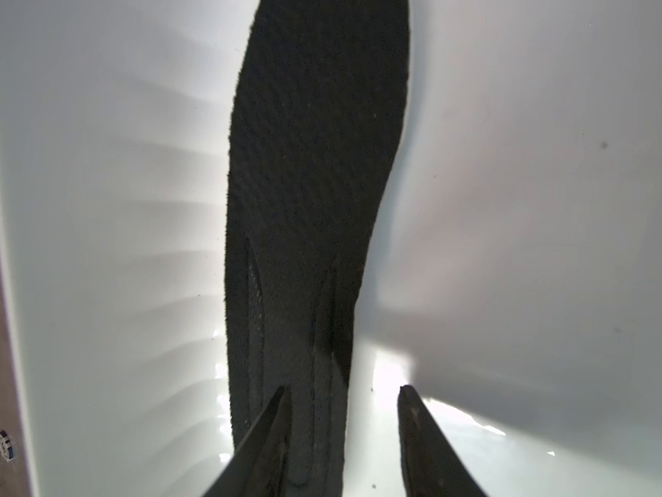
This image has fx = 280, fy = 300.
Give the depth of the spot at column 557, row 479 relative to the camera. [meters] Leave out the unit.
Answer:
0.086
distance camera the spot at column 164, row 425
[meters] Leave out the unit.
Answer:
0.141
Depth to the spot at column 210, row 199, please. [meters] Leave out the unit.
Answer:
0.137
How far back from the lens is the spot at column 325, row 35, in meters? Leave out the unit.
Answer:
0.096
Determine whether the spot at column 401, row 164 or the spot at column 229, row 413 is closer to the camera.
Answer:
spot at column 401, row 164
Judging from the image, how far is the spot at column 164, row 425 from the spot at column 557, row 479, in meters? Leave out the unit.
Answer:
0.163
